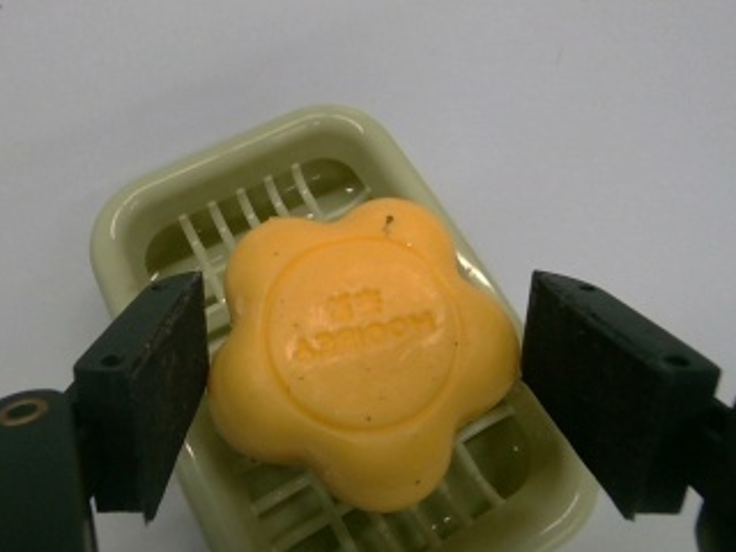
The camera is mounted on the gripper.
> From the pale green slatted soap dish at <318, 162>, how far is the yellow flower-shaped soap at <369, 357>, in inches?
2.8 inches.
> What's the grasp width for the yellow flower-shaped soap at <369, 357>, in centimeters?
5.2 centimeters.
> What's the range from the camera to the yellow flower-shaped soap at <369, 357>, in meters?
0.092 meters.
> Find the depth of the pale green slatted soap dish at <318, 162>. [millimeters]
144 millimeters.
